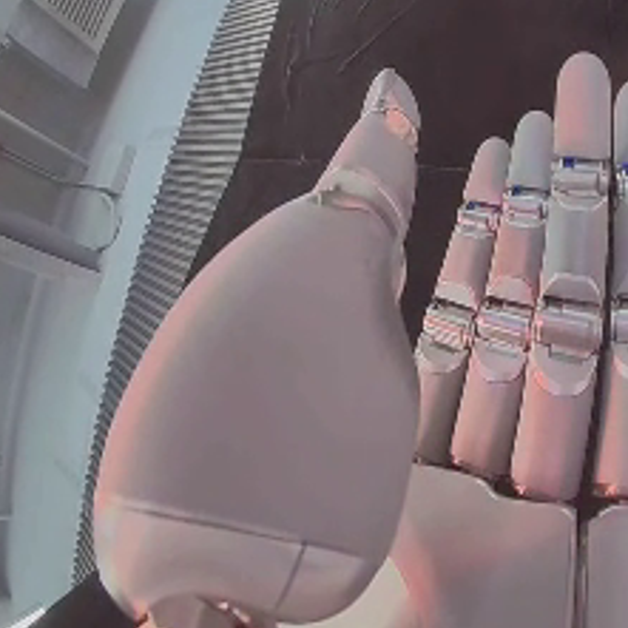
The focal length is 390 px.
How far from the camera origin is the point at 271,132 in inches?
44.37

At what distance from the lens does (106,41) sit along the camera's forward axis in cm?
194.3

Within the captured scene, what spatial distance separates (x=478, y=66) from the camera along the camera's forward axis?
28.29 inches

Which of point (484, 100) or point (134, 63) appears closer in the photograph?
point (484, 100)

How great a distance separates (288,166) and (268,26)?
592mm

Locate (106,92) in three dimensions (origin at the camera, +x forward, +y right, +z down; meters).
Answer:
(2.056, -1.323, -1.035)

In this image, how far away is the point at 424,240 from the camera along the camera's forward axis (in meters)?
0.759

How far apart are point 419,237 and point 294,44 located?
29.14 inches

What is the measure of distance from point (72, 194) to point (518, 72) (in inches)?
94.62

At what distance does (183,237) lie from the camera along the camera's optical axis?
1.392m

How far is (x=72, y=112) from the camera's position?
6.372 ft

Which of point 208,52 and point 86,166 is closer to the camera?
point 208,52

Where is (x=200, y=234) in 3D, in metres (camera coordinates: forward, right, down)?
(1.331, -0.406, -0.217)

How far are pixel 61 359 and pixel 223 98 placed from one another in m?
1.382

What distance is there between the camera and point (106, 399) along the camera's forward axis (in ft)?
5.121

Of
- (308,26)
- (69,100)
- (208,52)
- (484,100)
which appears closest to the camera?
(484,100)

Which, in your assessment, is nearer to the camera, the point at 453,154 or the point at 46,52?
the point at 453,154

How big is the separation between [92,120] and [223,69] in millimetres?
1169

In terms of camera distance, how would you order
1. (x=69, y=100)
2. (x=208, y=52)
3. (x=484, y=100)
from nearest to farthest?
(x=484, y=100) < (x=208, y=52) < (x=69, y=100)

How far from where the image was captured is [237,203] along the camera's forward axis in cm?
117.5

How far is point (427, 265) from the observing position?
2.449 feet

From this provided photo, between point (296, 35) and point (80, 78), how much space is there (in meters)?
1.563

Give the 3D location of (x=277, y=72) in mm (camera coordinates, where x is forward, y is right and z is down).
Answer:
(1158, -136, -627)
